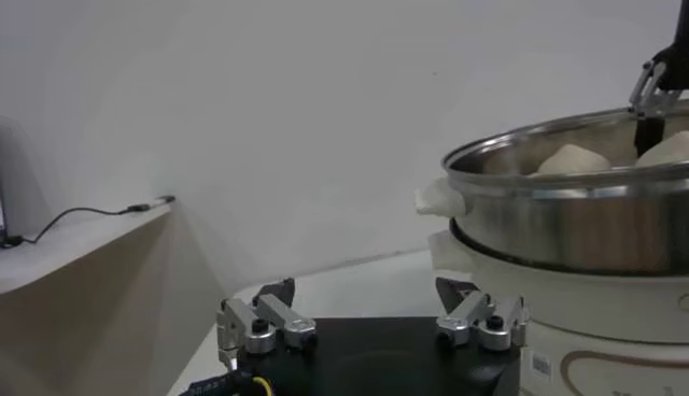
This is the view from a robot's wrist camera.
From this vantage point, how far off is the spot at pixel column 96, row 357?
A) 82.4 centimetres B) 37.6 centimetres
A) 82.4 centimetres

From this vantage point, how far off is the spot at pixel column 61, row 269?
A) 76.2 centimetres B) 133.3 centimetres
A) 76.2 centimetres

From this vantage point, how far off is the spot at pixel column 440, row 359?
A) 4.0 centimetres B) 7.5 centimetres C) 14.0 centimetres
C) 14.0 centimetres

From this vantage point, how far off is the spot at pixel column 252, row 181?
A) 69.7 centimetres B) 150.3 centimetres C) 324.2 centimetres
A) 69.7 centimetres

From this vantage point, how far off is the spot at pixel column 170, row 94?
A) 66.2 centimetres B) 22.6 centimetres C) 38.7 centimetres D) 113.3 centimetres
A) 66.2 centimetres

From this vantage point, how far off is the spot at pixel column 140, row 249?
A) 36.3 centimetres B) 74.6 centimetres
B) 74.6 centimetres

